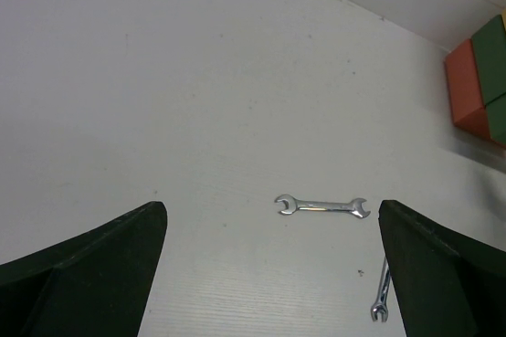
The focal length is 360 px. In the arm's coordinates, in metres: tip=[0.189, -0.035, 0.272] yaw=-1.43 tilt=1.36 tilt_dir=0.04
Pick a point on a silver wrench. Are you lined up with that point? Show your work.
Silver wrench: at (294, 205)
Spot straight below the gripper: (170, 288)
Offset right in the image ≈ 0.151 m
Offset up in the image ≈ 0.119 m
Image right, in the arm's axes = (cos(yaw), sin(yaw)) = (cos(-1.43), sin(-1.43)) = (0.140, -0.990)
Image up, in the arm's axes = (-sin(yaw), cos(yaw)) = (0.990, 0.140)
Move = offset right × image right + offset up × image up = 0.151 × (0.140, -0.990) + 0.119 × (0.990, 0.140) = (0.139, -0.133) m
Target = tip + move = (0.189, -0.035) + (0.139, -0.133) = (0.328, -0.168) m
Distance to move = √(0.139² + (-0.133)²) = 0.192 m
Lined up (within 0.02 m)? 0.192 ≥ 0.02, so no
